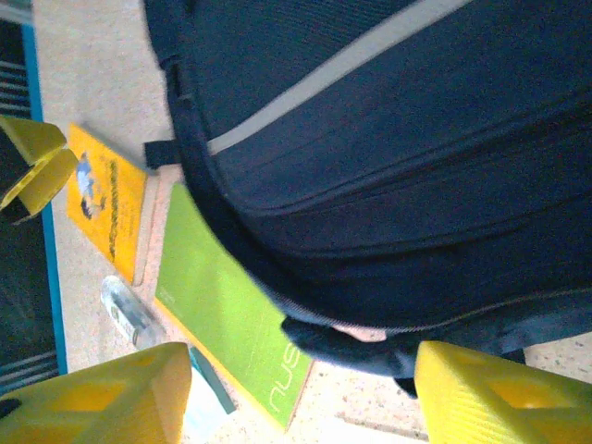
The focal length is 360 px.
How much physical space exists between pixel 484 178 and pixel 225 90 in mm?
156

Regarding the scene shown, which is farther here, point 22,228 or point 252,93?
point 22,228

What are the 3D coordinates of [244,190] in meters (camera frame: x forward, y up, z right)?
(0.216, 0.021, -0.031)

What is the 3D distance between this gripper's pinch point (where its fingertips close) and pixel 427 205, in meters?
0.092

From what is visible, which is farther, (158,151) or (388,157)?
(158,151)

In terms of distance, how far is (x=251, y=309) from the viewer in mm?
319

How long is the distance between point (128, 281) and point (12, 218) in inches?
6.19

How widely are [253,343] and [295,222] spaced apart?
164 mm

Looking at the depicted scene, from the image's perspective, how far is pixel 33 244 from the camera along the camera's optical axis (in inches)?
26.44

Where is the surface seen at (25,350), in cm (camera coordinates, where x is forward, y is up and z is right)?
(66.8, -23.2, -50.7)

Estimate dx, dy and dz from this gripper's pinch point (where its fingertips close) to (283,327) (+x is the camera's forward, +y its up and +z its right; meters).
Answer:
(0.115, -0.024, -0.009)

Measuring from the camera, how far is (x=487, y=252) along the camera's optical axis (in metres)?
0.151

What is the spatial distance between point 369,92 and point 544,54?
6.4cm

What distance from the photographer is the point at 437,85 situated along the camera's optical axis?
14.1cm

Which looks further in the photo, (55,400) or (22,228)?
(22,228)

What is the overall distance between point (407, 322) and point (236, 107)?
15.3 centimetres

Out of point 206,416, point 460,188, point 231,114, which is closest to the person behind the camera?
point 460,188

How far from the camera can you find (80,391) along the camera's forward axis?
2.79 inches

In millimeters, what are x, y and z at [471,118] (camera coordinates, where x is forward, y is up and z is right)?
(136, 40, 66)

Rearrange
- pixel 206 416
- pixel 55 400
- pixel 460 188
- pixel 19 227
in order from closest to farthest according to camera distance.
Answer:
pixel 55 400
pixel 460 188
pixel 206 416
pixel 19 227

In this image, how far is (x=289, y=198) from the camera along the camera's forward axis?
0.195 meters

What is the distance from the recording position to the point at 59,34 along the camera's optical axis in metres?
0.537

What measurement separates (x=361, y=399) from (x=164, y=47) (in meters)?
0.302

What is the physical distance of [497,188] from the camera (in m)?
0.141

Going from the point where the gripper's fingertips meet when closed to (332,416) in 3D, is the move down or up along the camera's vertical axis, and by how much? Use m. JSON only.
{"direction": "down", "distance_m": 0.110}

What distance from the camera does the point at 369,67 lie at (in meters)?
0.158

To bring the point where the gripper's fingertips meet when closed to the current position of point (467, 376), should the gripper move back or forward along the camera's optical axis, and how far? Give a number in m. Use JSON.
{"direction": "back", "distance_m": 0.024}
